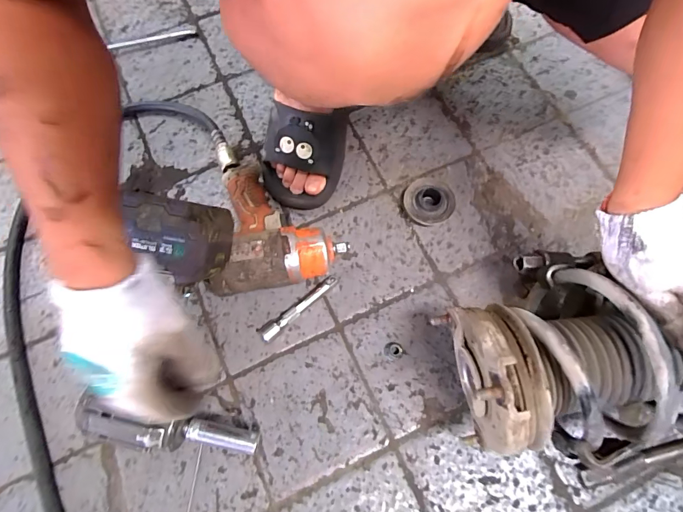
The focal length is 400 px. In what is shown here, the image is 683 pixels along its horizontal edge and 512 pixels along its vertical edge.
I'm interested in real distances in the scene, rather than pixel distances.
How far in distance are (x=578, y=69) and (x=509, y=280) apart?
0.404 metres

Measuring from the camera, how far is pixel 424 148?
621mm

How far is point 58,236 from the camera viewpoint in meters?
0.278

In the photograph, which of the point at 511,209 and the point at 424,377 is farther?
the point at 511,209

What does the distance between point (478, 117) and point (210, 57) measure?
460mm

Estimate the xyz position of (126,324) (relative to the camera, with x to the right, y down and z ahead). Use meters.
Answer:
(-0.153, 0.049, 0.287)

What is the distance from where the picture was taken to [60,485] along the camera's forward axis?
0.477 metres

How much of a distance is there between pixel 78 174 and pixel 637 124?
0.438 metres

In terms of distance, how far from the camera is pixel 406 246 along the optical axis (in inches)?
22.20

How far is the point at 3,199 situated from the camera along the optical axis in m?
0.608

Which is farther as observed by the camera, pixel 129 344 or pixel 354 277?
pixel 354 277

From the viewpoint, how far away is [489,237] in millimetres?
568

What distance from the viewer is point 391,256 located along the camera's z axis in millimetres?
559

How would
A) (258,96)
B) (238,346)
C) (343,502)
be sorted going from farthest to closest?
(258,96), (238,346), (343,502)

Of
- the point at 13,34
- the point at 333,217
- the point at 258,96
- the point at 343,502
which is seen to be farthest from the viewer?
the point at 258,96

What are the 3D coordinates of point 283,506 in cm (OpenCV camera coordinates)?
(-6.7, 28.8, 46.2)

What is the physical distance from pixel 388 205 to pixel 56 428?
1.703 feet

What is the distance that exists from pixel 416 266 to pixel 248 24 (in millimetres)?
393

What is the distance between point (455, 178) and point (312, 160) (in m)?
0.215

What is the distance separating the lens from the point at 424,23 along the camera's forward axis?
6.47 inches

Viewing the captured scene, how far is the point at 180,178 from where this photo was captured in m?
0.609

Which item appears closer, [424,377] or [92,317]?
[92,317]

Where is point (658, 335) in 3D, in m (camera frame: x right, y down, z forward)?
(0.271, 0.068, 0.343)
